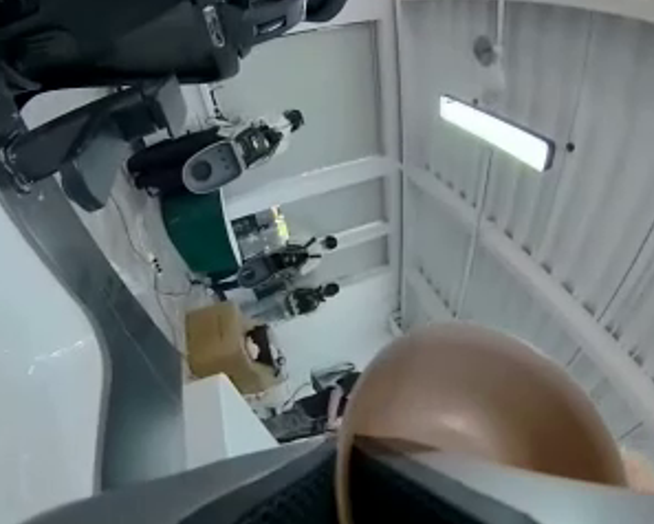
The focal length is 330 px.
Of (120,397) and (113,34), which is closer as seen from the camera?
(120,397)

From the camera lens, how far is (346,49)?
10.152 ft

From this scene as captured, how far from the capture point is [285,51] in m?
2.963

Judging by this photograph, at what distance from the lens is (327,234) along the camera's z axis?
4.327 m

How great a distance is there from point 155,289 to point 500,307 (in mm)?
3071

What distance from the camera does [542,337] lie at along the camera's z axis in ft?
8.115

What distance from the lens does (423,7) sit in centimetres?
260.9

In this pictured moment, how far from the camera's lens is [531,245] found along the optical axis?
2.398m

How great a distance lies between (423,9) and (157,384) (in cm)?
353.1

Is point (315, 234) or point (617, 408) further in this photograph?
point (315, 234)

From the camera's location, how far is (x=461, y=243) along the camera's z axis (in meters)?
3.367

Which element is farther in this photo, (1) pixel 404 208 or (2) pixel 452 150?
(1) pixel 404 208

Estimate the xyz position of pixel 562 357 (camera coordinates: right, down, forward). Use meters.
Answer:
(1.908, 0.772, 2.269)

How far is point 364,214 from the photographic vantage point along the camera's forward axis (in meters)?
4.320

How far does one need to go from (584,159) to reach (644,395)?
1520mm

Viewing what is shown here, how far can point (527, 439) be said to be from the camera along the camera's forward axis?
0.403ft

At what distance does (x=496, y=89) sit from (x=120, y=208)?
2712 mm

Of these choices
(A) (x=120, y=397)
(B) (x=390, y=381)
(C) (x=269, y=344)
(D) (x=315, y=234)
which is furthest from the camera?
(D) (x=315, y=234)

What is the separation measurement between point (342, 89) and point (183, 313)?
2751mm

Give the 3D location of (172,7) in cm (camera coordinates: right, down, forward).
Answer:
(-21.3, -34.7, 37.3)

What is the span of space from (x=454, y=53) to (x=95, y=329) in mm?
3151

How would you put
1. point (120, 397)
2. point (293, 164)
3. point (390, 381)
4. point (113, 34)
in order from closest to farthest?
point (390, 381)
point (120, 397)
point (113, 34)
point (293, 164)

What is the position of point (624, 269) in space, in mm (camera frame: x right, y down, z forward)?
(1788, 31, 1580)
